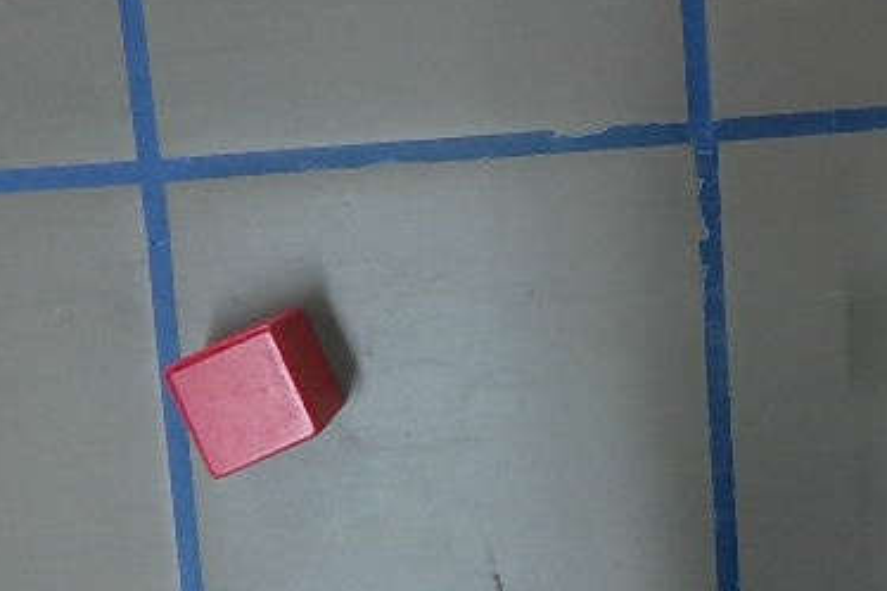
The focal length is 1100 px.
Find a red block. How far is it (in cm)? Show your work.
Location: (259, 392)
Endpoints: (187, 426), (327, 360)
Apparent size = √((327 - 187)² + (426 - 360)²) = 155 px
Physical size ≈ 6.4 cm
Depth = focal length · physical size / apparent size = 1100 · 6.4 / 155 = 45.4 cm
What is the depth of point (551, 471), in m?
0.489
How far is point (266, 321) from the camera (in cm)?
48.4
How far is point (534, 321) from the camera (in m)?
0.482
